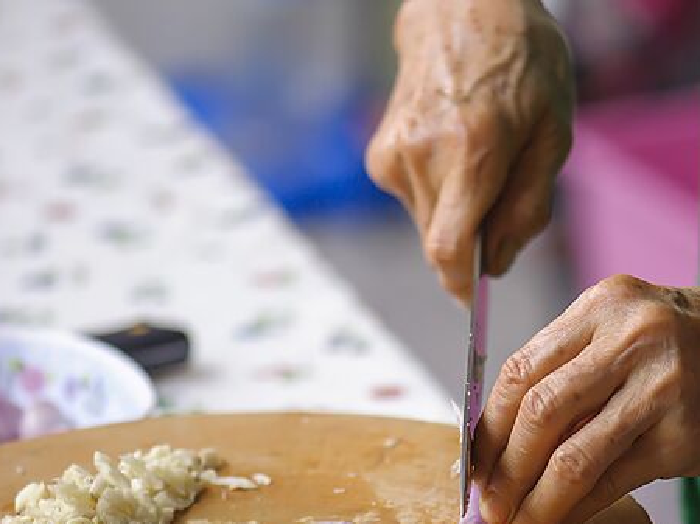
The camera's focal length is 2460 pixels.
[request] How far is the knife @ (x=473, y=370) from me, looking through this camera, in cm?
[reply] ~107.8 centimetres
